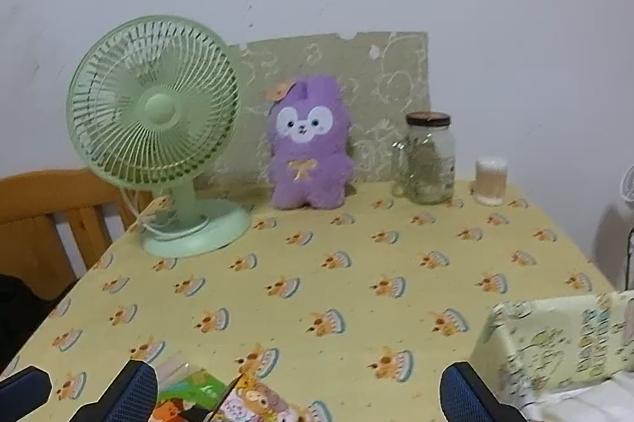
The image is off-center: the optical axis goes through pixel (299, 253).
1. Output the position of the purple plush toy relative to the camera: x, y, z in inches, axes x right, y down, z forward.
[0.7, -8.6, 22.2]
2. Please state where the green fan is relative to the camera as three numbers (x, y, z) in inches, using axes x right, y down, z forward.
[-6.3, -7.1, 14.4]
